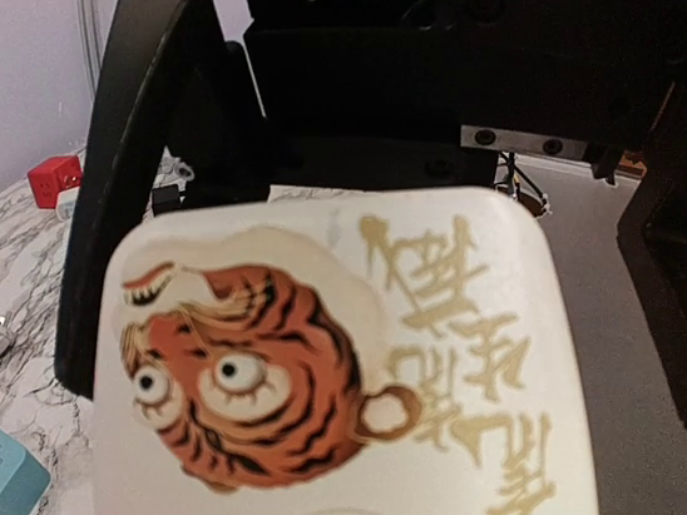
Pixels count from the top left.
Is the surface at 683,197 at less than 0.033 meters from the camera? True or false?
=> False
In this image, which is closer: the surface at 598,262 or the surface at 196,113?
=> Of the surface at 598,262 and the surface at 196,113, the camera is closer to the surface at 196,113.
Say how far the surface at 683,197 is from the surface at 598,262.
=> The distance separating the surface at 683,197 and the surface at 598,262 is roughly 0.388 meters.
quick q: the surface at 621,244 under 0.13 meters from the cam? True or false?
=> True
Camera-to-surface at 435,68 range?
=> Seen from the camera, the surface at 435,68 lies at a depth of 0.086 meters.
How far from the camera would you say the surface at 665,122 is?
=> Relative to the camera, the surface at 665,122 sits at a depth of 0.075 meters.
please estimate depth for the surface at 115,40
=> The estimated depth of the surface at 115,40 from the camera is 0.066 meters.
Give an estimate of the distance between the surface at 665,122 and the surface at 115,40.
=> The 3D distance between the surface at 665,122 and the surface at 115,40 comes to 0.118 meters.
